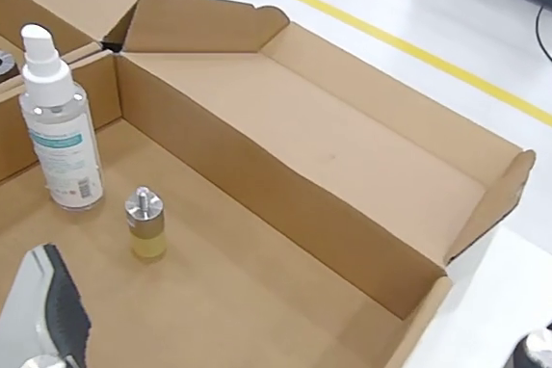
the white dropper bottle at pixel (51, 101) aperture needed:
4.0cm
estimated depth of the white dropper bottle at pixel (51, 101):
28.5cm
